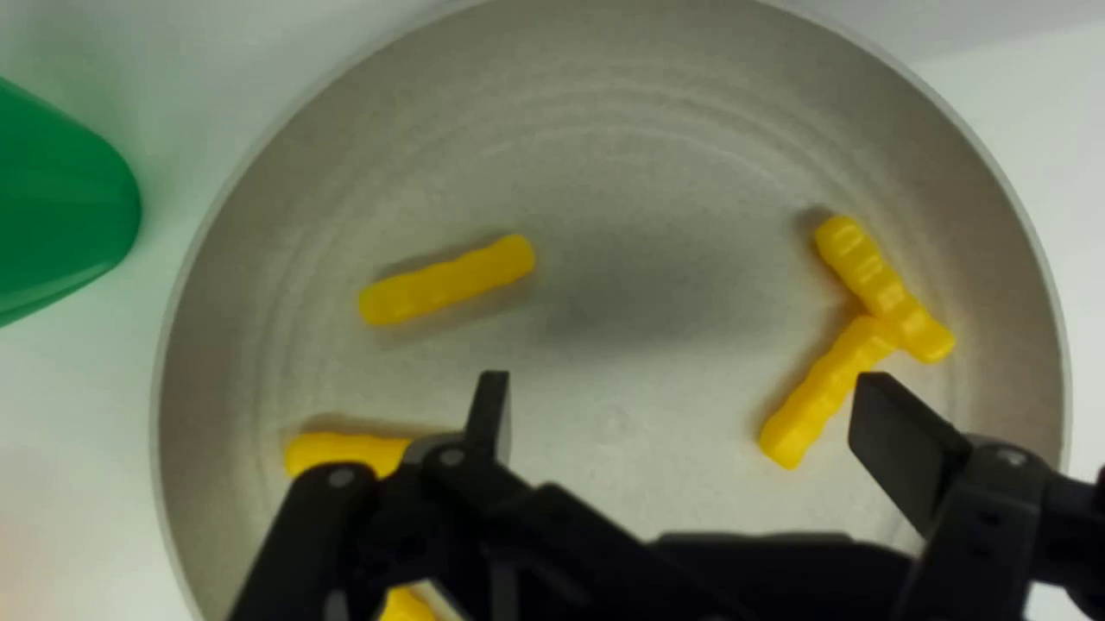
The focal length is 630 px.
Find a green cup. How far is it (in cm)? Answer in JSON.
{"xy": [59, 203], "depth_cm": 15.1}
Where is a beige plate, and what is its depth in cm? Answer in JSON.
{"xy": [622, 165], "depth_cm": 19.2}
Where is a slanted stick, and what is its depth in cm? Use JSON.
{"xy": [824, 397], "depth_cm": 19.4}
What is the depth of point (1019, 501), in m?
0.096
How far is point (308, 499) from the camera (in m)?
0.102
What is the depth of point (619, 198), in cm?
19.4
